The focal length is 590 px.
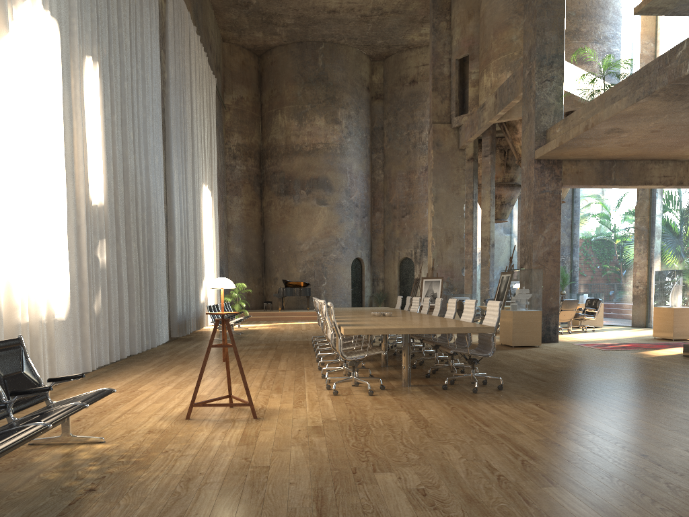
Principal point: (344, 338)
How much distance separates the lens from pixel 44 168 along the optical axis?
6673mm

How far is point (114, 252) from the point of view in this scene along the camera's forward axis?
9182mm

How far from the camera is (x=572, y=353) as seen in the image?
10.6 meters

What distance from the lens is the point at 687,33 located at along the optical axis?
20927 mm

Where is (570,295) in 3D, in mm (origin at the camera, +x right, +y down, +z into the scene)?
(19948, -3826, 52253)

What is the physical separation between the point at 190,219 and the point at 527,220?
8.63 m

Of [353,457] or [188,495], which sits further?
[353,457]

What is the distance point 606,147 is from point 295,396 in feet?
28.0

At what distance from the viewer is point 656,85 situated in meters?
8.14

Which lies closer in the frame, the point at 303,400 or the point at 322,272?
the point at 303,400

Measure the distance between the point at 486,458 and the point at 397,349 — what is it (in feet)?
24.5

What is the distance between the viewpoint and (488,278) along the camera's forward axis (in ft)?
61.2

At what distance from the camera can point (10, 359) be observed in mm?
4225

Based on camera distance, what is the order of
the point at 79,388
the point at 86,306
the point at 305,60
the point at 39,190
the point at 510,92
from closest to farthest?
the point at 39,190, the point at 79,388, the point at 86,306, the point at 510,92, the point at 305,60

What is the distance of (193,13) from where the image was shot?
58.1 feet

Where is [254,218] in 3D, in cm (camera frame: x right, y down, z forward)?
(-400, -534, 2631)

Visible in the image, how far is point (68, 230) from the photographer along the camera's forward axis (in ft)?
24.6

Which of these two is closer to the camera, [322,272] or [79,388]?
[79,388]

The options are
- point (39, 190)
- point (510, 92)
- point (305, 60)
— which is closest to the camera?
point (39, 190)

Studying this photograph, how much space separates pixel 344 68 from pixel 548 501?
82.8 ft

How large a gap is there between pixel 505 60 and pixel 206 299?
10.8 m

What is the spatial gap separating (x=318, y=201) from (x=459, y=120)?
26.9ft

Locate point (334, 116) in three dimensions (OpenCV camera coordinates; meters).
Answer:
(-0.44, -9.45, 25.15)
